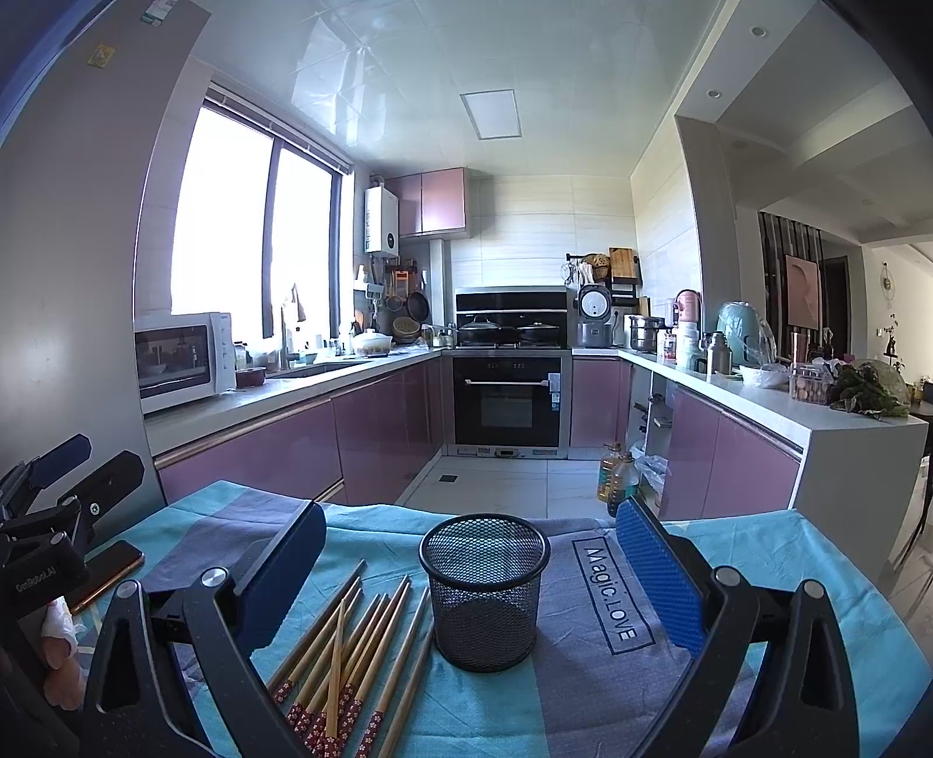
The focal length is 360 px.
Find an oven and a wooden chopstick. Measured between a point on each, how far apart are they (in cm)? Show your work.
Oven: pixel (510, 396), depth ≈ 251.4 cm
Wooden chopstick: pixel (342, 590), depth ≈ 29.3 cm
Offset in the image plane ≈ 47.4 cm
Depth offset = 251.4 − 29.3 = 222.1 cm
Straight-line distance = √(offset in the image plane² + depth offset²) = √(47.4² + 222.1²) = 227.1 cm
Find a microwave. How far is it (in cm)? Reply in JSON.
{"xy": [186, 351], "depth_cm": 74.0}
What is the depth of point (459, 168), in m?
2.45
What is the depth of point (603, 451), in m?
2.45
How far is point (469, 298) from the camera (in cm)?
285.1
